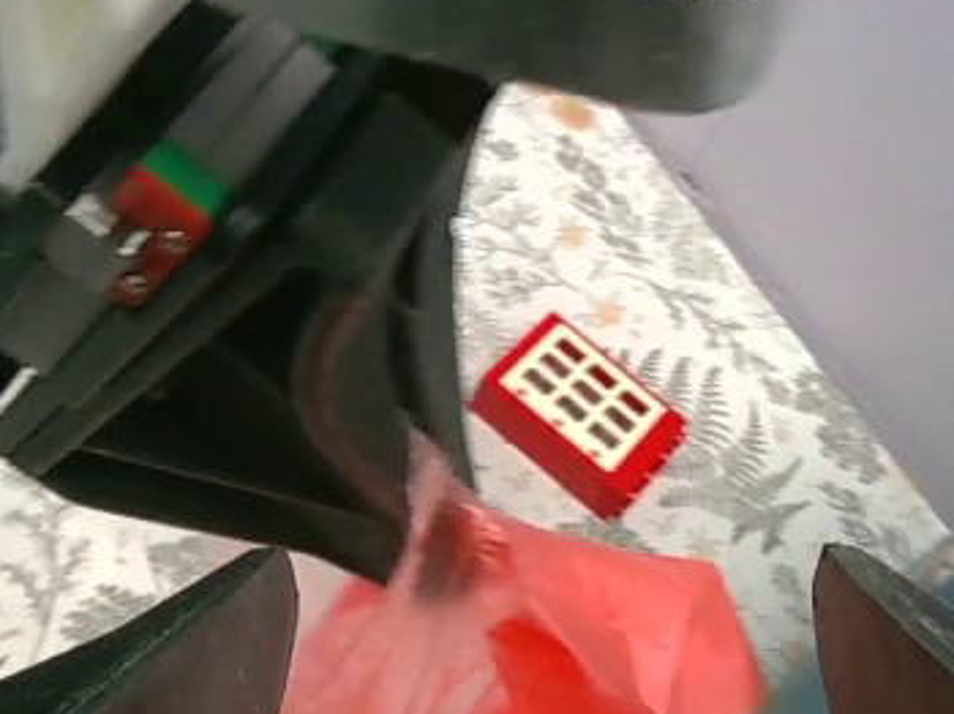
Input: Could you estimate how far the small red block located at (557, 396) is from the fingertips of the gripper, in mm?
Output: 407 mm.
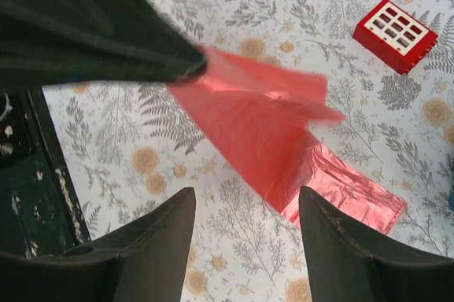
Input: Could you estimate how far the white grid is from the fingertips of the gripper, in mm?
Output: 409 mm.
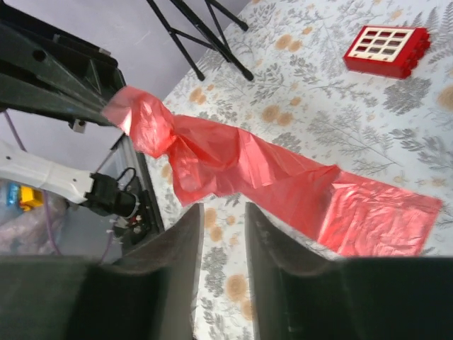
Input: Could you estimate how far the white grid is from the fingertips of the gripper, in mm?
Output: 412 mm.
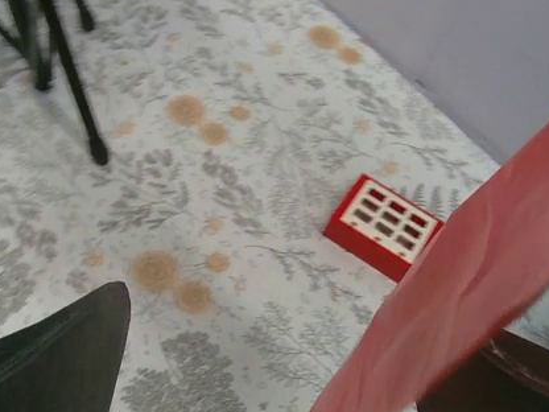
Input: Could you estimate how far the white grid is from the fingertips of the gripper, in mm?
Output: 336 mm.
